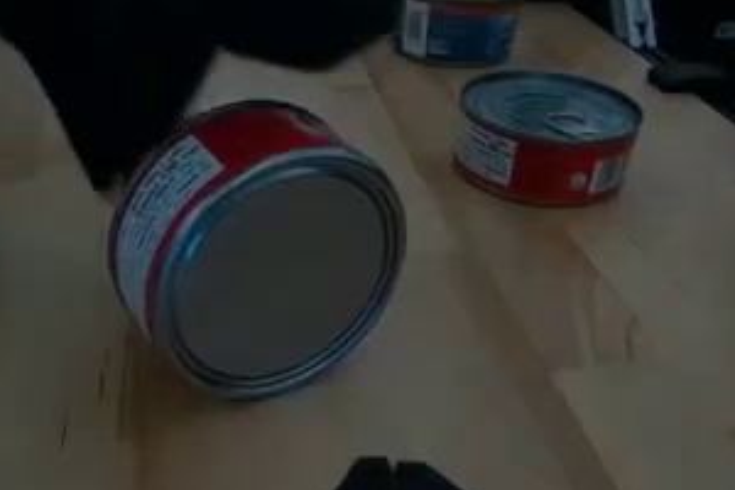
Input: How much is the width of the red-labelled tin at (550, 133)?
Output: 75 mm
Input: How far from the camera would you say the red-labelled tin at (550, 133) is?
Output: 348 mm
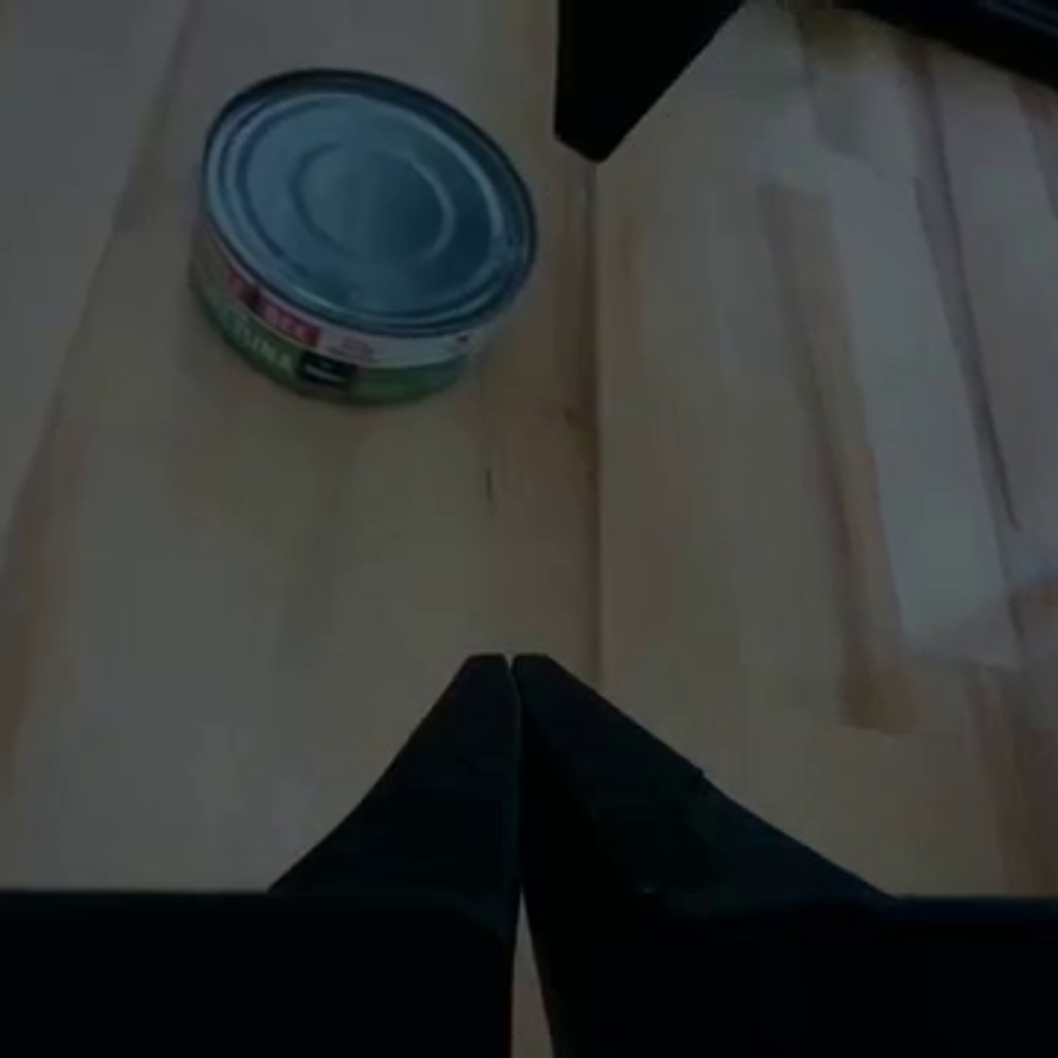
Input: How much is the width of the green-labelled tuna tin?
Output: 84 mm
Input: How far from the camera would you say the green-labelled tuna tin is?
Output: 240 mm
